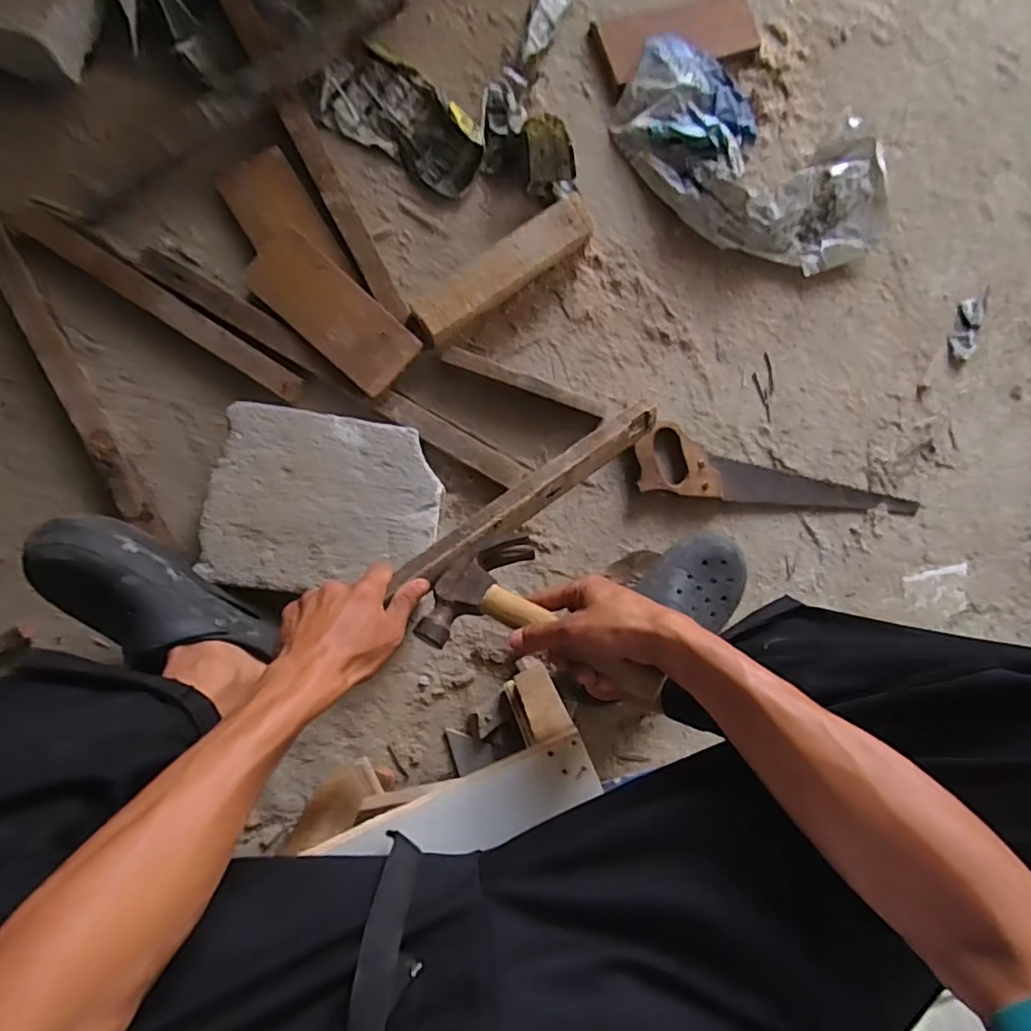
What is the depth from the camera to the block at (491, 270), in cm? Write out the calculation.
Opposite edges: (418, 331), (587, 212)
True size across the view ~ 25.1 cm
Apparent size = sqrt((587 - 418)**2 + (331 - 212)**2) = 207 px
Focal length ~ 580 px
Distance = focal length * true size / apparent size = 580 * 25.1 / 207 = 70.3 cm
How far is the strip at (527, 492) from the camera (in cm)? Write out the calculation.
Opposite edges: (390, 593), (651, 407)
True size across the view ~ 31.3 cm
Apparent size = sqrt((651 - 390)**2 + (593 - 407)**2) = 320 px
Distance = focal length * true size / apparent size = 580 * 31.3 / 320 = 56.7 cm
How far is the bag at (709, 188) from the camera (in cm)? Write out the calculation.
Opposite edges: (614, 107), (882, 228)
True size across the view ~ 37.0 cm
Apparent size = sqrt((882 - 614)**2 + (228 - 107)**2) = 294 px
Distance = focal length * true size / apparent size = 580 * 37.0 / 294 = 73.0 cm
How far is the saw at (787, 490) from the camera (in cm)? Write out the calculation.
Opposite edges: (634, 460), (919, 505)
True size across the view ~ 38.3 cm
Apparent size = sqrt((919 - 634)**2 + (505 - 460)**2) = 289 px
Distance = focal length * true size / apparent size = 580 * 38.3 / 289 = 76.9 cm
